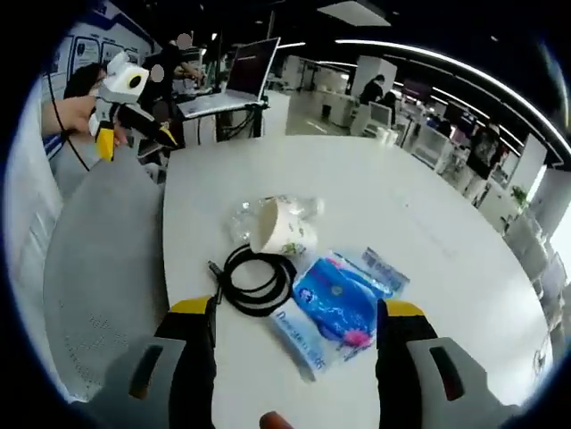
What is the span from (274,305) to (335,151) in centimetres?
60.8

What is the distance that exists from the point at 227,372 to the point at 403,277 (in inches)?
11.53

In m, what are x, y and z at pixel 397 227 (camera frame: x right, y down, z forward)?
(0.245, 0.022, 0.402)

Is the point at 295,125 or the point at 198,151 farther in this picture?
the point at 295,125

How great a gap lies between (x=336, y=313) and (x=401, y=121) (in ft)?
12.154

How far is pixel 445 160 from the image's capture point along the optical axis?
1972 mm

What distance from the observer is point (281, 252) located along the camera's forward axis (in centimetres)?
26.0

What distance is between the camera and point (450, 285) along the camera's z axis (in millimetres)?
289

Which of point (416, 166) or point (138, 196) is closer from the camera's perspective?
point (138, 196)

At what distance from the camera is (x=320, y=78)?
427.7cm

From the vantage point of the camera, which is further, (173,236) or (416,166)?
(416,166)

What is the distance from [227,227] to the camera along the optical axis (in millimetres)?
326

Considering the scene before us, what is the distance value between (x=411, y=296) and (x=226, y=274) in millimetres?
311

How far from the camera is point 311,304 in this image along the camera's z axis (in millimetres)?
227

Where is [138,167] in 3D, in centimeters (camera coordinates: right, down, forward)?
(-34.1, -11.1, 29.6)

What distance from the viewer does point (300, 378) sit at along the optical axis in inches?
6.55

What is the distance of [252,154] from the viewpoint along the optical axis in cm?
55.5

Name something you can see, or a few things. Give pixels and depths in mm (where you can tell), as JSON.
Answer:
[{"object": "packet", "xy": [339, 304], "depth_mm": 227}, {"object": "cable", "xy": [254, 281]}, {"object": "bottle", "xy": [259, 213]}, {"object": "cup", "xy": [278, 228], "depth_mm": 235}]
